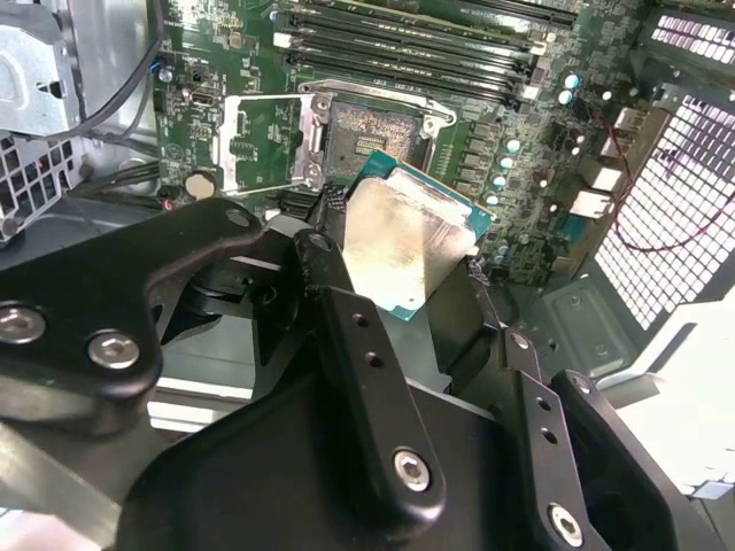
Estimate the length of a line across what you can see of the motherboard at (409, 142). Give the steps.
Physical size ≈ 29.3 cm
Edge pixels: (160, 142), (600, 142)
Apparent size = 600 − 160 = 440 px
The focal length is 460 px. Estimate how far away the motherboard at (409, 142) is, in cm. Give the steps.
Depth = focal length × physical size ÷ apparent size = 460 × 29.3 ÷ 440 = 30.6 cm
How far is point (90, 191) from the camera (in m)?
0.333
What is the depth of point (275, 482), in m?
0.060
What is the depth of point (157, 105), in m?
0.290
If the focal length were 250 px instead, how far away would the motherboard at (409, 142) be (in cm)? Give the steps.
Depth = focal length × physical size ÷ apparent size = 250 × 29.3 ÷ 440 = 16.6 cm
